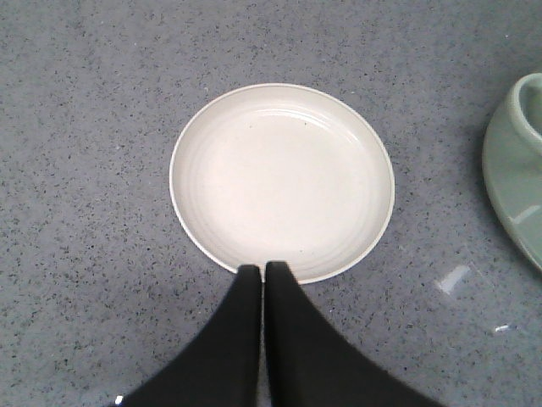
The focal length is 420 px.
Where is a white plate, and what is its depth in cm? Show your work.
Location: (281, 174)
Endpoints: (170, 163), (392, 199)
Size in pixels = √((392 − 170)² + (199 − 163)²) = 225 px
Real size ≈ 19.4 cm
Distance = focal length × real size / size in pixels = 420 × 19.4 / 225 = 36.2 cm
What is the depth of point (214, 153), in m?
0.388
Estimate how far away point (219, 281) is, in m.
0.348
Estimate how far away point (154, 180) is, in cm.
38.7
